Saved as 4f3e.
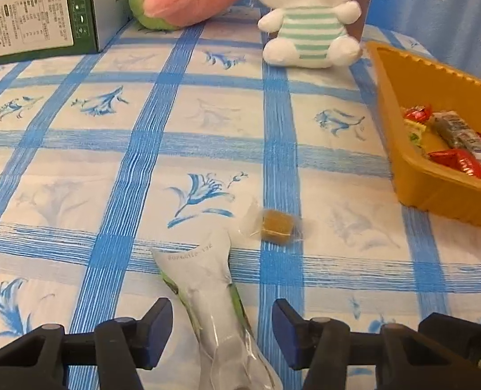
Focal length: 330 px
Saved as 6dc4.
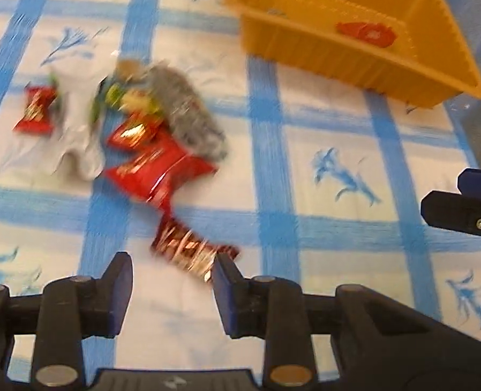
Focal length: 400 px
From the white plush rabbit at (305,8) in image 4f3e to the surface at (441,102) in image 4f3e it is 0.195 metres.
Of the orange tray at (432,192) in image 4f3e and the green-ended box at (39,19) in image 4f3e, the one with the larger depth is the green-ended box.
